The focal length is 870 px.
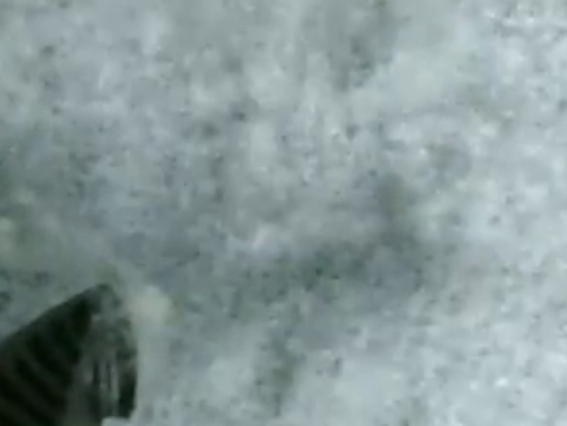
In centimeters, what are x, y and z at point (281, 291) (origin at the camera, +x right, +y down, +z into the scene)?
(0.0, 1.2, 14.2)

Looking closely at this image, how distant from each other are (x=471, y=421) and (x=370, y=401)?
0.69 inches

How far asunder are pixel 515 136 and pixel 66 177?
77 millimetres

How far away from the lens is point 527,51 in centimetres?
15.6

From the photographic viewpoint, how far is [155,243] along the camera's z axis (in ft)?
0.446

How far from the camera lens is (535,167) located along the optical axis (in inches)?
6.13

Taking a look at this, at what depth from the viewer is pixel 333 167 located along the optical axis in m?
0.145

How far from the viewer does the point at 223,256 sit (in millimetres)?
139

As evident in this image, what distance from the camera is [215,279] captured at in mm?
139

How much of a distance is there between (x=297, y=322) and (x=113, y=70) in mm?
50

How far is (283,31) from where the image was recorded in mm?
142

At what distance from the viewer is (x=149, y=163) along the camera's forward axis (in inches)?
5.34

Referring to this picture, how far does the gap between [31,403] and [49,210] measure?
0.038m

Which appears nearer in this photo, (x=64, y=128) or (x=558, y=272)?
(x=64, y=128)

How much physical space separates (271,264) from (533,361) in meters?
0.049

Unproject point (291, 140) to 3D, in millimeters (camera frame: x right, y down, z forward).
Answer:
(1, -12, 142)

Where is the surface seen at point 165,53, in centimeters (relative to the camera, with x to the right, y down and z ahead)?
(-1.9, -2.5, 13.6)

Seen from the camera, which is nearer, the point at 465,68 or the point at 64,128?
the point at 64,128

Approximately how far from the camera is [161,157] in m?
0.136

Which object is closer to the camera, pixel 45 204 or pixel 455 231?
pixel 45 204

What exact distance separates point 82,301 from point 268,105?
0.046 metres
